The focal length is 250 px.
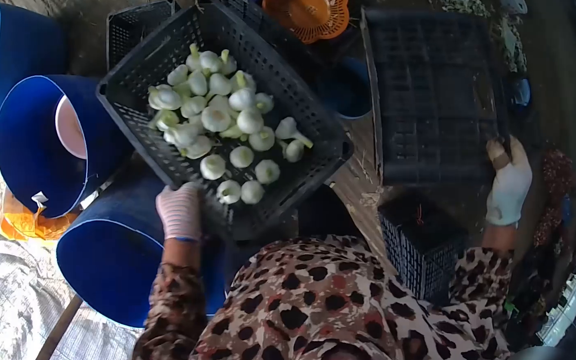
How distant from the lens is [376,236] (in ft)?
4.80

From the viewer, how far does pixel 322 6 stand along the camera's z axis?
2.335ft

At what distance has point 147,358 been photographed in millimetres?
211

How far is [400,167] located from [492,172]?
0.16 metres

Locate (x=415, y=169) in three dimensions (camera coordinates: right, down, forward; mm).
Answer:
(189, -17, 336)

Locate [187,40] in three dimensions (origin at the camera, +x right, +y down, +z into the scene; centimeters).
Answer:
(-22.4, -33.2, 49.0)

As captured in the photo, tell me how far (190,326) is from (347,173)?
1.12 metres

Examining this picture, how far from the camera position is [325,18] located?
0.73m

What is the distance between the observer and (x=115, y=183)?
1.03 meters

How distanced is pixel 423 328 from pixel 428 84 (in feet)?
1.07

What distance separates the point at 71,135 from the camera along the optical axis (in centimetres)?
89.1

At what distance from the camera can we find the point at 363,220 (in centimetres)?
140.6

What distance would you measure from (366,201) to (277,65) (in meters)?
1.09

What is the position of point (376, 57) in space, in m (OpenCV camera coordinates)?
(0.141, -0.189, 0.338)

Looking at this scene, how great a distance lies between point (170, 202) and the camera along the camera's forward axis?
393mm

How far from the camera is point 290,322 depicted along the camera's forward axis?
23.9cm
